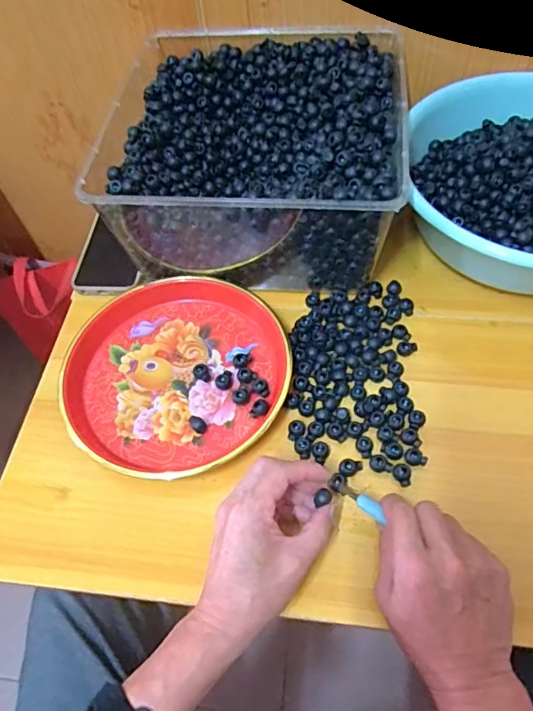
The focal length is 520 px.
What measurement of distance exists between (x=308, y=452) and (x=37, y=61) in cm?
56.2

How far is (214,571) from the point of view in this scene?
1.213 ft

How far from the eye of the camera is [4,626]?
2.702 ft

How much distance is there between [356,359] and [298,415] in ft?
0.265

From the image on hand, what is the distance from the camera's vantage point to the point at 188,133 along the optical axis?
552mm

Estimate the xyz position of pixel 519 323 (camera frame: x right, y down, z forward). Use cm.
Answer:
(25.3, -3.2, 51.5)

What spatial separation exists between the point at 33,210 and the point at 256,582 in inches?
28.85

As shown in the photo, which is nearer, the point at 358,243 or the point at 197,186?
the point at 358,243

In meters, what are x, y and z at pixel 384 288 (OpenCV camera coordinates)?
(0.123, -0.070, 0.540)

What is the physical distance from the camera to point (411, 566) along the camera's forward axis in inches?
13.88

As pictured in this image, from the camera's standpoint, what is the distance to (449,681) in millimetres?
338

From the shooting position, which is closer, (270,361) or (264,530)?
(264,530)

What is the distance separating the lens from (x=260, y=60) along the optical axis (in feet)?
1.840

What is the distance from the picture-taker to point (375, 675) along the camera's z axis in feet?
2.499

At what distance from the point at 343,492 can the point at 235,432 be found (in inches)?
4.36

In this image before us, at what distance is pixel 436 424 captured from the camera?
0.467 m

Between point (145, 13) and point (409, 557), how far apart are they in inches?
23.20

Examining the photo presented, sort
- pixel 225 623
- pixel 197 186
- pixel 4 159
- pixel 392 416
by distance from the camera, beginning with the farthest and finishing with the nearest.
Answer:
1. pixel 4 159
2. pixel 197 186
3. pixel 392 416
4. pixel 225 623

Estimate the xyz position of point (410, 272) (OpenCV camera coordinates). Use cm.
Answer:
(15.4, -8.9, 55.2)

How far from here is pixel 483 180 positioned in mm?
505

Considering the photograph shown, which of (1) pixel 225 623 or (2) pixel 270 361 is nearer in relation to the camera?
(1) pixel 225 623

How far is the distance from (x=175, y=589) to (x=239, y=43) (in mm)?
553

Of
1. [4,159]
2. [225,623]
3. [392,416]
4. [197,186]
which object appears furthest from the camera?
[4,159]
